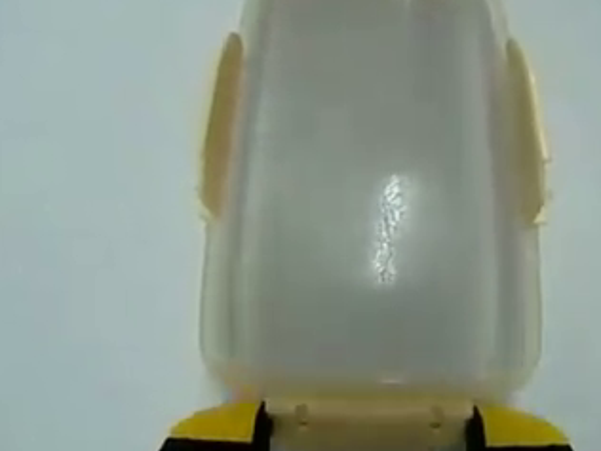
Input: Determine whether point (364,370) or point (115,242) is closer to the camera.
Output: point (364,370)
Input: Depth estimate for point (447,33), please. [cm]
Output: 13.7
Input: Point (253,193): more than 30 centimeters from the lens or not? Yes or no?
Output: No
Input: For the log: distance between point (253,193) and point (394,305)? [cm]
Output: 5.7
